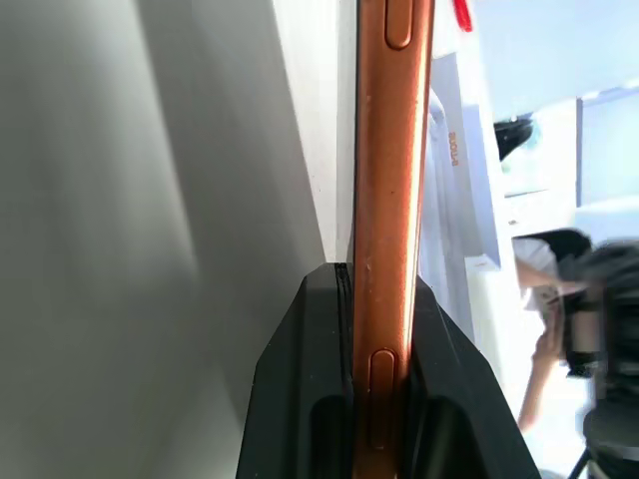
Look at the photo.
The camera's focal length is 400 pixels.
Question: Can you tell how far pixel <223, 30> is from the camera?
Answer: Maybe 11.2 centimetres.

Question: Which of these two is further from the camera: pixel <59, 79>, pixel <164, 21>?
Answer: Pixel <164, 21>, by depth.

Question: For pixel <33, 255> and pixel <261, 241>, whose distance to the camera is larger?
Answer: Pixel <261, 241>, it's more distant.

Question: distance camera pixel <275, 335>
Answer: The camera is 6.7 centimetres from pixel <275, 335>.

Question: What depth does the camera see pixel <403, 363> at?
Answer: Close to 6.1 centimetres.

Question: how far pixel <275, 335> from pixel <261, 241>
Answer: It's about 4.4 centimetres.

